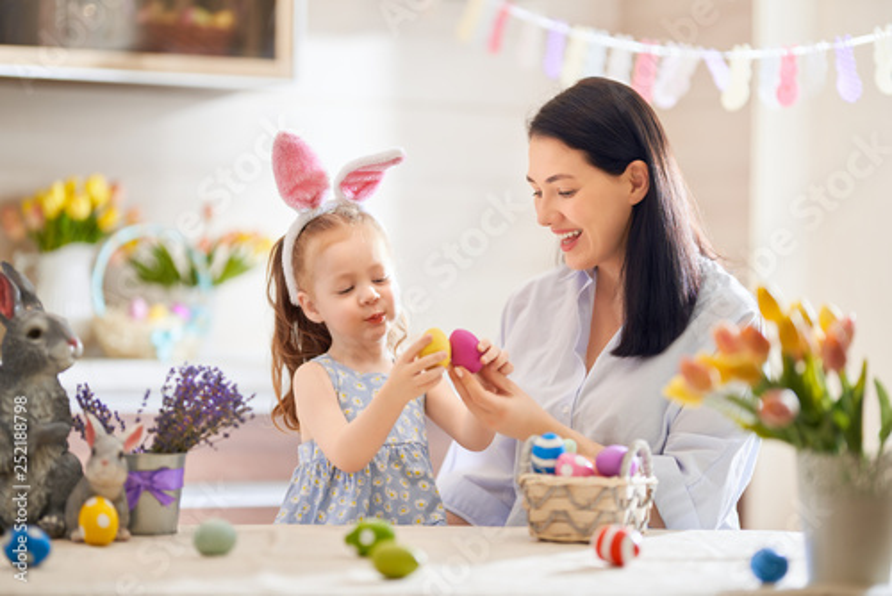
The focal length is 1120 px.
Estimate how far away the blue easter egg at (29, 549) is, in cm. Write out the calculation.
Edges: (2, 546), (51, 546)
Real size ≈ 5.4 cm
Size in pixels = 51 − 2 = 49 px
Distance = focal length × real size ÷ size in pixels = 1120 × 5.4 ÷ 49 = 123.4 cm
